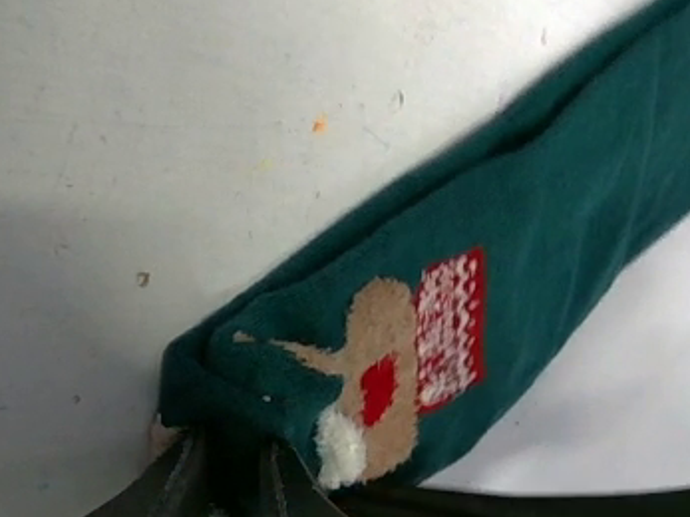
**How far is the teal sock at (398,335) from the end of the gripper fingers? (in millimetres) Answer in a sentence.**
The teal sock at (398,335) lies roughly 45 millimetres from the fingertips.

